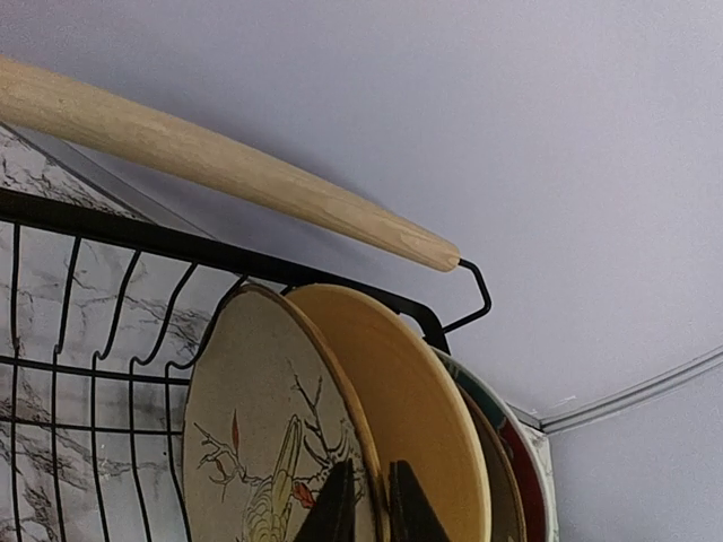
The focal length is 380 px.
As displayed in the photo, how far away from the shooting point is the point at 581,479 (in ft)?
2.095

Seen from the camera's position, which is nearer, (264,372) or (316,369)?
(316,369)

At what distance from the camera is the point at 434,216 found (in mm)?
321

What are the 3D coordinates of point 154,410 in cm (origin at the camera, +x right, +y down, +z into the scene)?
(-15.3, 9.4, 23.3)

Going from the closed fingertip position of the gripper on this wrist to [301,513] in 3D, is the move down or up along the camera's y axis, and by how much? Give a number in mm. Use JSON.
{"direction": "down", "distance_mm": 33}

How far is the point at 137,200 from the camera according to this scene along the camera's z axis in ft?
0.963

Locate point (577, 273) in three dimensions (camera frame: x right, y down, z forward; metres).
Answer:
(0.226, -0.006, 0.371)

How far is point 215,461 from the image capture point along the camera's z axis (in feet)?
0.579

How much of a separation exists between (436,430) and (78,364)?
0.240 m

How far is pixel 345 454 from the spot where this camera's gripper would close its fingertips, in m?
0.016

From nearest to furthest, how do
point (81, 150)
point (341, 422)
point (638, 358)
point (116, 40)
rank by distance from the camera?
point (341, 422) → point (116, 40) → point (81, 150) → point (638, 358)

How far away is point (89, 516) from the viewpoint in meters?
0.163

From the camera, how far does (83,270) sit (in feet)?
0.764

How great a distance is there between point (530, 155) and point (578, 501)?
0.725 metres

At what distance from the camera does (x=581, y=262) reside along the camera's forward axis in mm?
357

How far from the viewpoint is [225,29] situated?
0.201m

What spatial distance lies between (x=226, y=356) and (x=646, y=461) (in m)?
0.790

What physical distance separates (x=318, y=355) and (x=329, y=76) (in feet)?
0.630

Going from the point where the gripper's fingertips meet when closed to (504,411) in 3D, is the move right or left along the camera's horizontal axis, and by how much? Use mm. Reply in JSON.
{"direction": "right", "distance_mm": 55}

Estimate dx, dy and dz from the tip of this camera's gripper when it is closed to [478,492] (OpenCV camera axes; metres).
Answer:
(0.031, 0.009, 0.003)

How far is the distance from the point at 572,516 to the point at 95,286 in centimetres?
87.3

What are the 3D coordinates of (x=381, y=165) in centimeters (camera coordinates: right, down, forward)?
(1.0, -8.7, 28.5)

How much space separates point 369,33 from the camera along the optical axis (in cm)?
20.6

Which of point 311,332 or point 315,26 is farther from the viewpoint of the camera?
point 315,26

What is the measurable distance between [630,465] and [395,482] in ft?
2.581

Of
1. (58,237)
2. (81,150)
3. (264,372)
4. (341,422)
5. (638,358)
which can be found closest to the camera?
(341,422)

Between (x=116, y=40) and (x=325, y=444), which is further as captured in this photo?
(x=116, y=40)
